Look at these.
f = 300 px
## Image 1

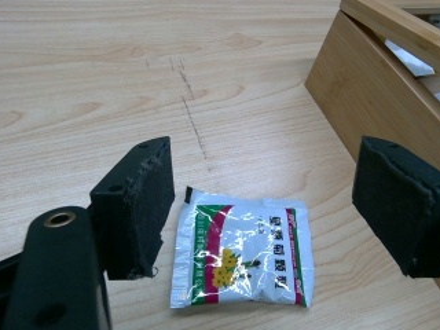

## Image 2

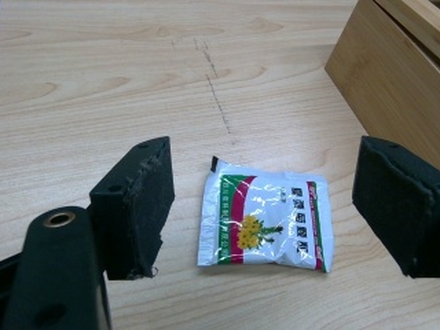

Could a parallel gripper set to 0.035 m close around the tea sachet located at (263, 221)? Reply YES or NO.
NO.
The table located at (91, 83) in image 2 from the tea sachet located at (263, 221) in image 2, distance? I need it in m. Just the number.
0.164
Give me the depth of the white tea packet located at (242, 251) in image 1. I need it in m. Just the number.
0.170
